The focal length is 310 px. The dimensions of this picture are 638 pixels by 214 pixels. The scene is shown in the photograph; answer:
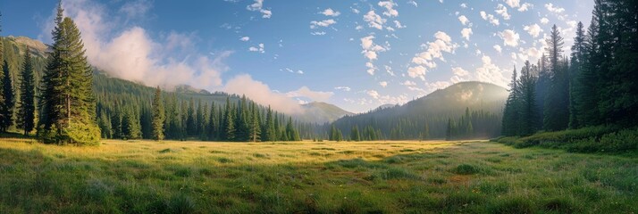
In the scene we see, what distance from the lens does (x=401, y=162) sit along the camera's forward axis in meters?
24.1

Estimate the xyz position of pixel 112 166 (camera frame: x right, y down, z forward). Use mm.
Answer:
(-11572, 3324, 17094)

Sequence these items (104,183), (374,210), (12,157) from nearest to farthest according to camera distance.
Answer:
(374,210) → (104,183) → (12,157)

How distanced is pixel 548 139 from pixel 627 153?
18.4 metres

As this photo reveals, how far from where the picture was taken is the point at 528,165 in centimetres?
1903

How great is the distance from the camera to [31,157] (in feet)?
65.4

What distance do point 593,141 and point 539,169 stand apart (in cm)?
1607

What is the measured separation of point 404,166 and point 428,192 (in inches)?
397

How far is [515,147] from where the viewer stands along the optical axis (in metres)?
42.5

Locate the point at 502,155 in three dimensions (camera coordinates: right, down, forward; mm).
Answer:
(17099, 4535, 28453)

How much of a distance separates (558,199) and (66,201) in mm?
13811

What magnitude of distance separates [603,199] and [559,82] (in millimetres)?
69305

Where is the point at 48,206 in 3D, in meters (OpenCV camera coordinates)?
(-7.23, 2.66, 8.17)

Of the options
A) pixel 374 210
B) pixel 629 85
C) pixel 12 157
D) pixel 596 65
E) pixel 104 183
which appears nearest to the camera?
pixel 374 210

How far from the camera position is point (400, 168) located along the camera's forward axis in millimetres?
17156

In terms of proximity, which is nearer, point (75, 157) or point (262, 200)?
point (262, 200)

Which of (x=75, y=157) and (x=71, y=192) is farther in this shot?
(x=75, y=157)

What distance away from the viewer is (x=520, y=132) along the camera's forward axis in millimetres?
68562

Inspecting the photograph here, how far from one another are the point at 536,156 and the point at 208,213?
26813 mm

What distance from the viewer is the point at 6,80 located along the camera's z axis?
74.7m

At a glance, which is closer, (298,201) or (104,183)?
(298,201)

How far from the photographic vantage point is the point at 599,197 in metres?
8.86

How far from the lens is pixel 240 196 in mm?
10438
